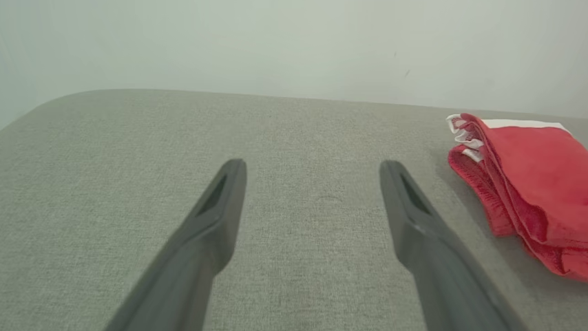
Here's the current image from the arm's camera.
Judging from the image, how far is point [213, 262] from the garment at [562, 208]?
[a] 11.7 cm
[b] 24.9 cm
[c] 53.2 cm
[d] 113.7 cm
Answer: [b]
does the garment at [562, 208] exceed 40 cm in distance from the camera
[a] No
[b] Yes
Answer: [a]
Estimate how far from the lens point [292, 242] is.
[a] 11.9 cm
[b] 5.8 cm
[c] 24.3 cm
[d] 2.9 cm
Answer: [c]
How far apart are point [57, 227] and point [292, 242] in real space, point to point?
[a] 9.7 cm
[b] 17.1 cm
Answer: [b]
